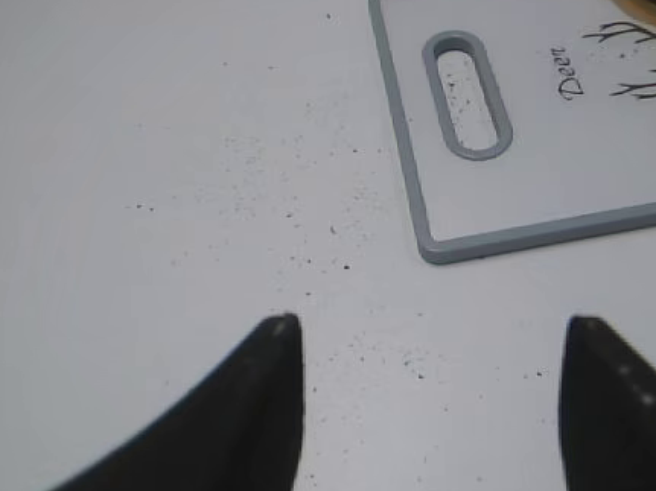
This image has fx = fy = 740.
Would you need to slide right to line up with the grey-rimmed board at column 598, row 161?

Yes

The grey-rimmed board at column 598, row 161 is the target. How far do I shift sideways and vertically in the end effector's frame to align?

Right 0.097 metres, down 0.068 metres

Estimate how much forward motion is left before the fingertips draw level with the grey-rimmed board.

0.294 metres

